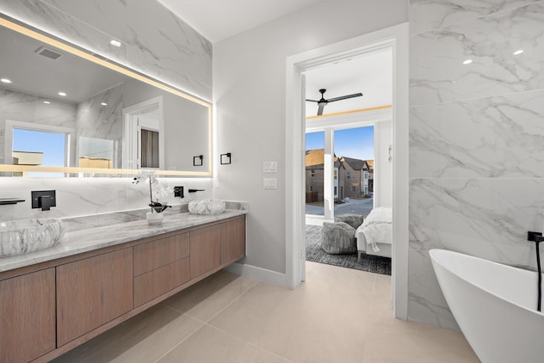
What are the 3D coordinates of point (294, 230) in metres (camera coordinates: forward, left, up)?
(2.39, -0.24, -0.51)

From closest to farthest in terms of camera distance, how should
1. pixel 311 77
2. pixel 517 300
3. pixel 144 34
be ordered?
pixel 517 300 < pixel 144 34 < pixel 311 77

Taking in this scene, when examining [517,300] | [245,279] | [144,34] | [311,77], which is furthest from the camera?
[311,77]

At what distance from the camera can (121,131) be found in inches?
78.3

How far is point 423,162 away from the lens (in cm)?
180

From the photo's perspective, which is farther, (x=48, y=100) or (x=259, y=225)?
(x=259, y=225)

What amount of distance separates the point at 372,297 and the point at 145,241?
210cm

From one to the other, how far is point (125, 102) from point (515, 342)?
3031 millimetres

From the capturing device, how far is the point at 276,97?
245cm

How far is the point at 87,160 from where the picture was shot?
1.77 m

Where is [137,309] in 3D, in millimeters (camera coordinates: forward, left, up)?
(1558, 925, -878)

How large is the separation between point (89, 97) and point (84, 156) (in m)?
0.46

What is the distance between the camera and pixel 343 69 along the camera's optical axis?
345 centimetres

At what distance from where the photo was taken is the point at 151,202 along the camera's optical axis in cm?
217

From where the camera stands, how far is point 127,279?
1.49 meters

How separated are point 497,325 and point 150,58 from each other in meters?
3.22

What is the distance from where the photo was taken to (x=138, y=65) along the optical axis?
2116mm

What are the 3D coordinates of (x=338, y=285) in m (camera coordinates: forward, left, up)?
(2.46, -0.73, -1.13)

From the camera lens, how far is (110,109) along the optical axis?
1.91 metres

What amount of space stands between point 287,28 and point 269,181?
164 centimetres

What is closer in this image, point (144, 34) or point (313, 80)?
point (144, 34)

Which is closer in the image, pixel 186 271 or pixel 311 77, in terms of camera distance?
pixel 186 271

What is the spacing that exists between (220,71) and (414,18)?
81.6 inches
